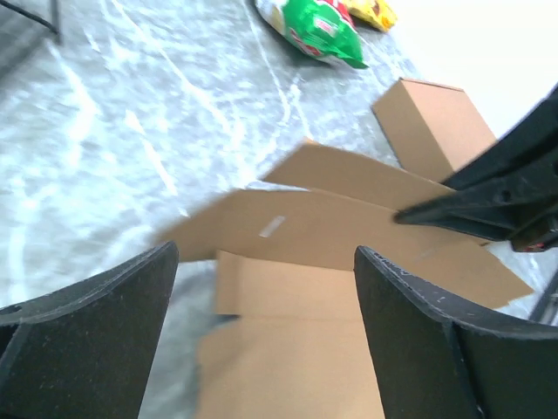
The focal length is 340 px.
* **estimated depth of point (315, 182):** 20.6 centimeters.
* **nearer to lens (point (520, 105) / point (97, 154)):** Point (97, 154).
* **distance camera to point (159, 127):** 34.2 centimeters.
* **point (77, 168) depth value:** 28.5 centimeters.
* **point (493, 304)/point (513, 302) farther from lens:** Point (513, 302).
